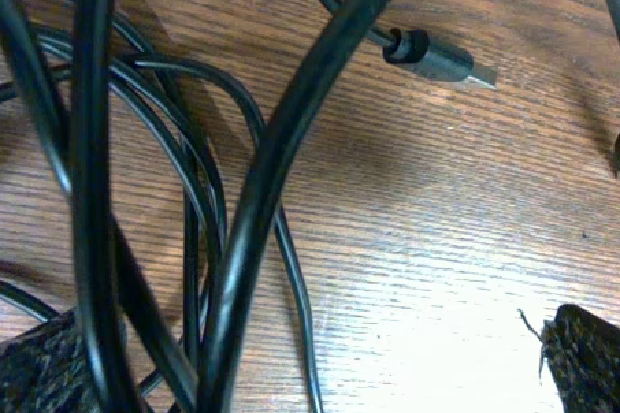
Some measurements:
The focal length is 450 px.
Poking the black USB plug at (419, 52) so it moves away from the image's vertical centre line: left or right side?
=> left
Suppose I mirror this picture across its horizontal axis. Would the black USB plug then appear on the left or right?
=> right
